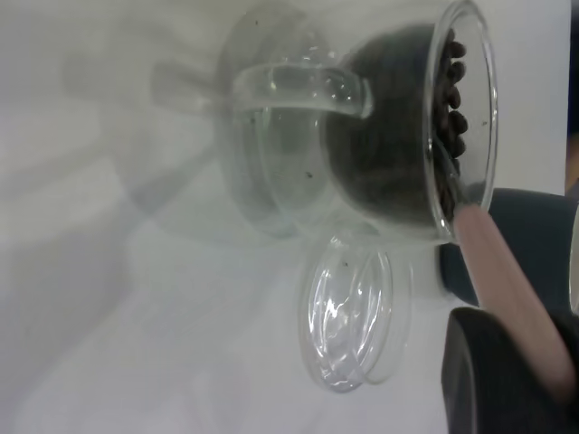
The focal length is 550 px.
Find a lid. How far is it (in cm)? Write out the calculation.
Pixel: (355, 306)
Endpoints: (346, 391), (362, 246)
Size in the image = √((362 − 346)² + (391 − 246)²) = 146 px
Actual size ≈ 8.5 cm
Depth = focal length × actual size / size in the image = 550 × 8.5 / 146 = 32.0 cm
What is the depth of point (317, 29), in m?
0.277
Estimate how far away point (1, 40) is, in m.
0.150
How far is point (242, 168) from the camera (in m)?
0.234
